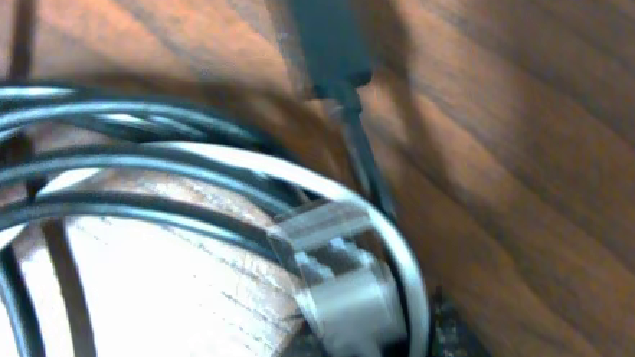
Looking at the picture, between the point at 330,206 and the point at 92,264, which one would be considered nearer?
the point at 330,206

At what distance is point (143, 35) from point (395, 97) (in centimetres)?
6.0

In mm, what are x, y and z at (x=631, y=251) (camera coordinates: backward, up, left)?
(-110, -19, -80)

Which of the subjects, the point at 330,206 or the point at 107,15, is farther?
the point at 107,15

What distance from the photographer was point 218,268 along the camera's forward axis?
0.11m

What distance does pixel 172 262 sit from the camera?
0.11m

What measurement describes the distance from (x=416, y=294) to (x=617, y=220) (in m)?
0.06

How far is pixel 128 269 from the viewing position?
0.368ft

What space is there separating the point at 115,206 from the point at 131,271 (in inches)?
0.71

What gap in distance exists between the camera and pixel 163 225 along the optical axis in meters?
0.11

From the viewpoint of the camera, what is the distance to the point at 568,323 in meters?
0.11

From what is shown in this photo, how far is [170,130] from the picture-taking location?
0.339 ft

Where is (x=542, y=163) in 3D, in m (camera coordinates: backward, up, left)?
(-0.110, 0.004, -0.056)

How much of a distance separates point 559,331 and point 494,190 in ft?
0.13

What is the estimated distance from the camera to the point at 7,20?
4.45 inches

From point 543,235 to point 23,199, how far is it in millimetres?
119

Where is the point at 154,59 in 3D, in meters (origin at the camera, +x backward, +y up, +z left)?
(-0.113, 0.028, 0.037)

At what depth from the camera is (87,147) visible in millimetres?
102

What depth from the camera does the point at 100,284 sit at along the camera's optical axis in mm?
112

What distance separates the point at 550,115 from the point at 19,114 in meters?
0.12
